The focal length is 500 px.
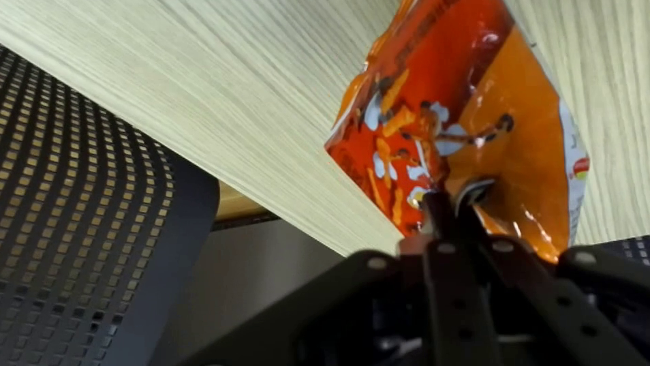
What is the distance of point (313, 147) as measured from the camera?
0.343 meters

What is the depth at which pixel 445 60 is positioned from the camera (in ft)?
0.447

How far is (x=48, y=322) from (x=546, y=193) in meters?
0.493

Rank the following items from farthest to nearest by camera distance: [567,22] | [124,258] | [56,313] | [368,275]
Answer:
[124,258] → [56,313] → [567,22] → [368,275]

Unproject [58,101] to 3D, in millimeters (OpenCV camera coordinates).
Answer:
(-293, -90, 566)

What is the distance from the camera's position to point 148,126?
0.329 meters

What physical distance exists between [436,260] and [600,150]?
0.279m

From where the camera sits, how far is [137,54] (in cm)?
27.1

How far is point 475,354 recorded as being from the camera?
81 millimetres

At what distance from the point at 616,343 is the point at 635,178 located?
0.341 m

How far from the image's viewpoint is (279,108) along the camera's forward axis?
0.306 m

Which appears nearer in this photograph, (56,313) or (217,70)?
(217,70)

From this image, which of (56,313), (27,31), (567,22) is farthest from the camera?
(56,313)

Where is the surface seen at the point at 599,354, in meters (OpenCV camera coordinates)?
(0.045, 0.028, 0.079)

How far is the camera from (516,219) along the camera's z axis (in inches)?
5.92

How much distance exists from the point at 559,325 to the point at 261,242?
1.928 metres

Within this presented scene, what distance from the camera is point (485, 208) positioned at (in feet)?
0.501

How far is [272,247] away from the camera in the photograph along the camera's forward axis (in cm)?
194.4

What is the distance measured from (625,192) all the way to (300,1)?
308 millimetres

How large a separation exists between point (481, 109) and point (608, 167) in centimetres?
27.0

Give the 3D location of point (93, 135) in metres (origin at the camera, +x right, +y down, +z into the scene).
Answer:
(-0.252, -0.052, 0.561)

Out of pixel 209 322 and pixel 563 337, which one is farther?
pixel 209 322

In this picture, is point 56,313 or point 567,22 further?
point 56,313
